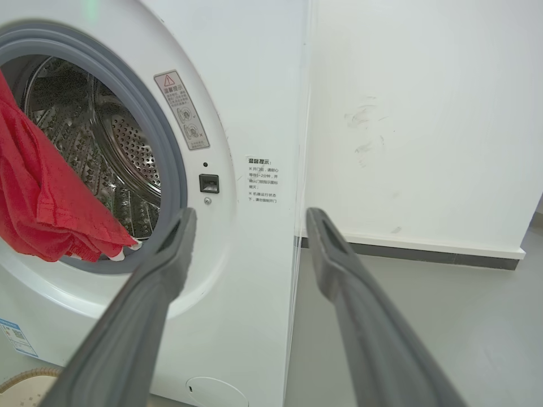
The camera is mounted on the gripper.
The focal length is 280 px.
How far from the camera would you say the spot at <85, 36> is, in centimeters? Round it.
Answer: 26 centimeters
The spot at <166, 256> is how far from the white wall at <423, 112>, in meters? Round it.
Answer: 0.86 meters
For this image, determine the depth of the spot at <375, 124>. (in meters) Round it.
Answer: 0.81 meters
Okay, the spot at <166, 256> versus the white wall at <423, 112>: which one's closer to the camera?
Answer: the spot at <166, 256>
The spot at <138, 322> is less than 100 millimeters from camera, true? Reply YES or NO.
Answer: YES
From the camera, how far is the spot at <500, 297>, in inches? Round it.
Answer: 33 inches
